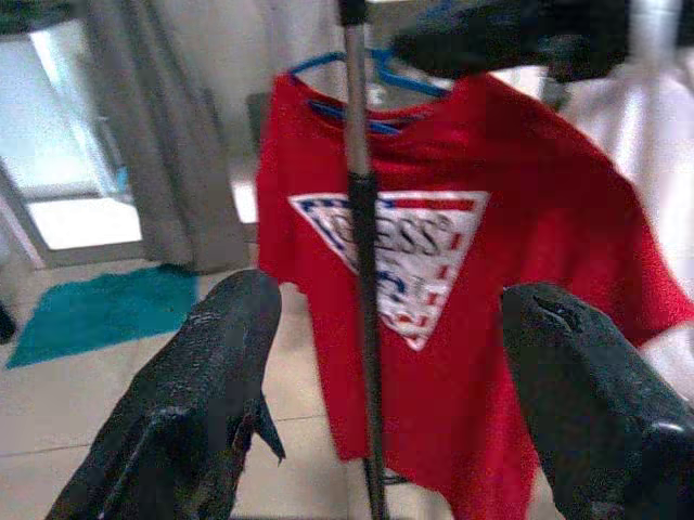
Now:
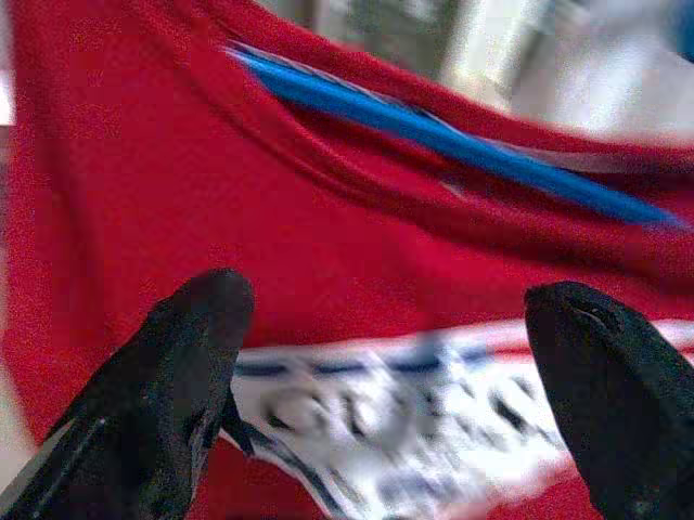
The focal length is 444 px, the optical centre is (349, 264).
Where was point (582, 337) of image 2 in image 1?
on the gripper
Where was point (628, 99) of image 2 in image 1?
[631, 142]
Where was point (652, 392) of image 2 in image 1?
on the gripper
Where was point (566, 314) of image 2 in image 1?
on the gripper
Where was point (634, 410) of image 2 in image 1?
on the gripper
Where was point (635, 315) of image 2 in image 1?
on the gripper
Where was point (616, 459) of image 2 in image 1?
on the gripper
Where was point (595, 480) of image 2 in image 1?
on the gripper
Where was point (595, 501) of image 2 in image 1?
on the gripper
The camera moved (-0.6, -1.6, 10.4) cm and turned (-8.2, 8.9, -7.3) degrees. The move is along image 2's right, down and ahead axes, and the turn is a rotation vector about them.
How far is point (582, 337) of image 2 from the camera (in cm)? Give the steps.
Same point in image 1: it moves with the camera, so can't triangulate
Estimated depth: about 8.0 cm
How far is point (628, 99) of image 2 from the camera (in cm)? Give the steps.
Same point in image 1: (631, 142)
Lens distortion: small
With the camera's turn undone = (631, 142) rotated by (8.2, -8.9, 7.3) degrees = (568, 116)
Disparity in x = 568 - 628 = -60 px
Pixels from centre = 568 - 349 = 219 px
Depth = (focal length * move right - pixels from centre * move ahead) / disparity = (444 * (-0.6) - 219 * 10.4) / (-60) = (-266.4 - 2277.6) / (-60) = -2544 / (-60) = 42.4 cm
